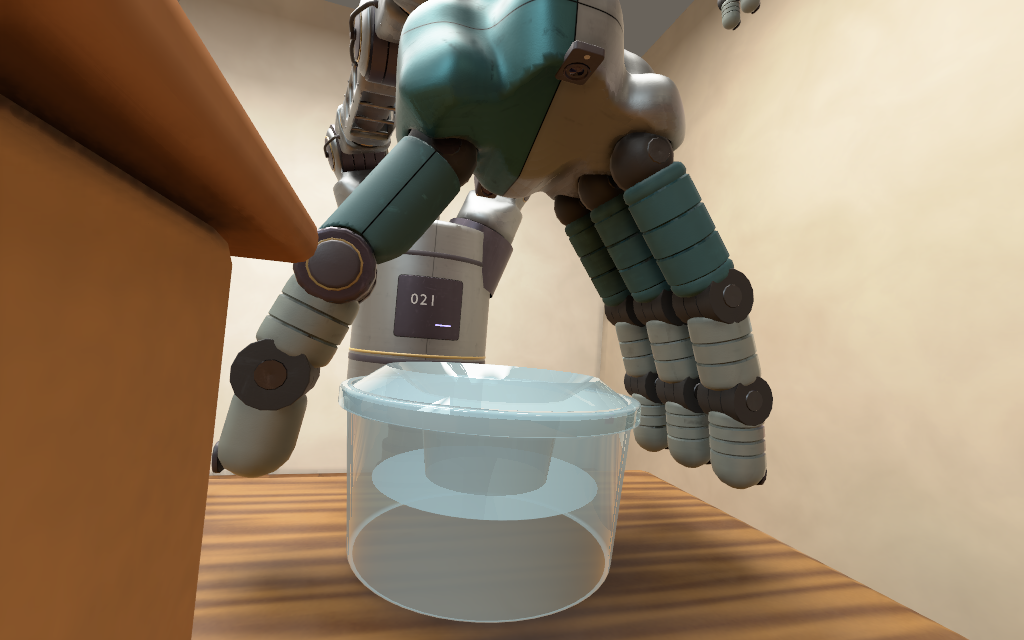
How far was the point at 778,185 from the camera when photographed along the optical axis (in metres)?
1.747

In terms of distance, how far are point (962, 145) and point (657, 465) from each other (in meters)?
1.797

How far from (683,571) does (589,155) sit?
0.215 metres

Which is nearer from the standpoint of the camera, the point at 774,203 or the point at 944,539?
the point at 944,539

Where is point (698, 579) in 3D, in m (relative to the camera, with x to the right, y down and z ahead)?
(0.088, 0.122, 0.198)

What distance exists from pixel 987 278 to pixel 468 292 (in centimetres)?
137.0

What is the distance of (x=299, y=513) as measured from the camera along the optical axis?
238 mm

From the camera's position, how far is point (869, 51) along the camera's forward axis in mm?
1447

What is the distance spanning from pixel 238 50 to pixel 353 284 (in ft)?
10.169

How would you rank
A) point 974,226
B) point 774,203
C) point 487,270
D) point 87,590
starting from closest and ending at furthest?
point 87,590 < point 487,270 < point 974,226 < point 774,203

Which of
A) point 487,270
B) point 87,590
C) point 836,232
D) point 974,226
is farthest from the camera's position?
point 836,232

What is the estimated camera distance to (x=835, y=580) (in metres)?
0.206

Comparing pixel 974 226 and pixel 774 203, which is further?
pixel 774 203

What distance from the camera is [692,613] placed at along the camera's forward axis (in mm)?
171

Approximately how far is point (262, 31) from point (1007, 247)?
11.201ft

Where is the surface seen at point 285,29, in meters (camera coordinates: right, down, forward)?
(-1.346, -1.727, 2.496)

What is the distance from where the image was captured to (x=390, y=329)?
0.947 m

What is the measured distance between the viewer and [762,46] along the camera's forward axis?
74.29 inches

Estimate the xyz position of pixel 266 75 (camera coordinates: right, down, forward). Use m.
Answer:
(-1.437, -1.431, 2.458)

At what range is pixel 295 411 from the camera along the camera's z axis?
0.618ft

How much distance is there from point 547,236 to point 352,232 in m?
2.828

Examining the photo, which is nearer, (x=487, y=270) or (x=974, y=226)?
(x=487, y=270)

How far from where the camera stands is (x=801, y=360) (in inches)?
62.47
